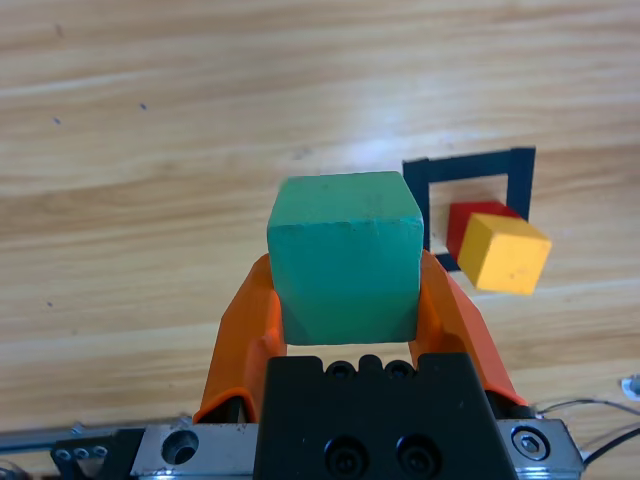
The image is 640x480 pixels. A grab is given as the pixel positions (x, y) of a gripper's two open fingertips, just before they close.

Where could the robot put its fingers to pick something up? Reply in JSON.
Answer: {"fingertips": [[433, 248], [555, 245]]}

